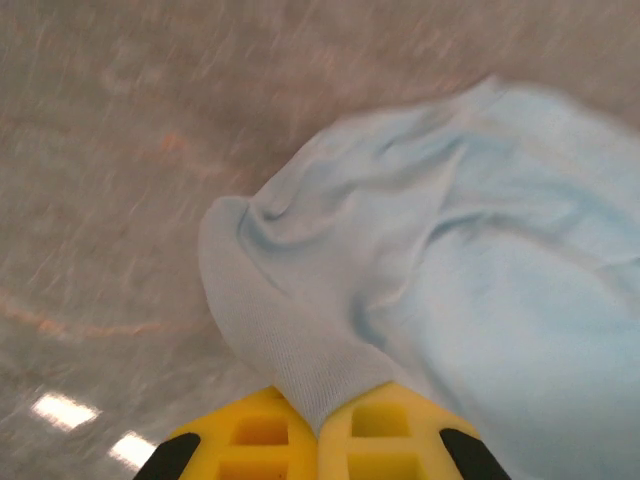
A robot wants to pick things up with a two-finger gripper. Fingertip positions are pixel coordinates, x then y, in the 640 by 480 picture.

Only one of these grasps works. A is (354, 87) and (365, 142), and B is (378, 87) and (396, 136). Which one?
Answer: B

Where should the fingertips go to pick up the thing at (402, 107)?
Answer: [[383, 94], [392, 129]]

